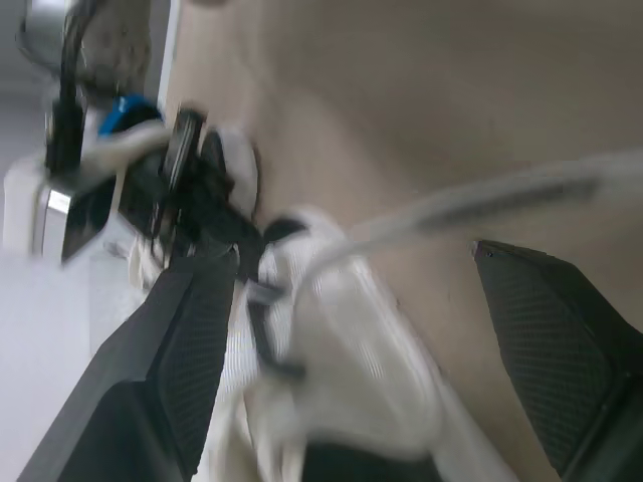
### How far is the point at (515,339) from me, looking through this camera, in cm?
8.4cm

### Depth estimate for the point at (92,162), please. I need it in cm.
19.4cm

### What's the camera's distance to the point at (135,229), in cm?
23.8cm

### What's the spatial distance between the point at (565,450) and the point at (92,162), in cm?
21.3cm

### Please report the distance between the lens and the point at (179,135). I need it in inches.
8.2in

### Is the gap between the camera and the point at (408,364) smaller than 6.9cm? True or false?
false

